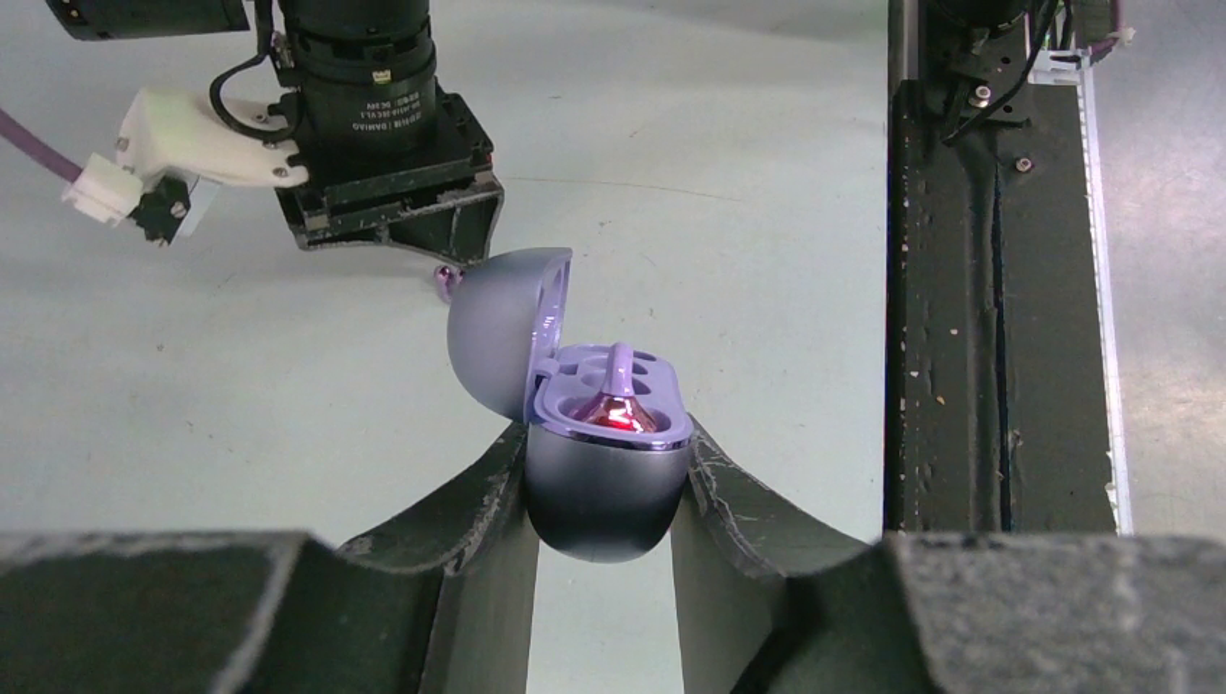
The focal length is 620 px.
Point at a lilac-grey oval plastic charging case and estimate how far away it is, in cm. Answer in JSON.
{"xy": [602, 473], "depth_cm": 9.9}
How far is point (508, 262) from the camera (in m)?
0.118
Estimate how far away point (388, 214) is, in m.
0.290
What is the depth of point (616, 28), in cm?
46.0
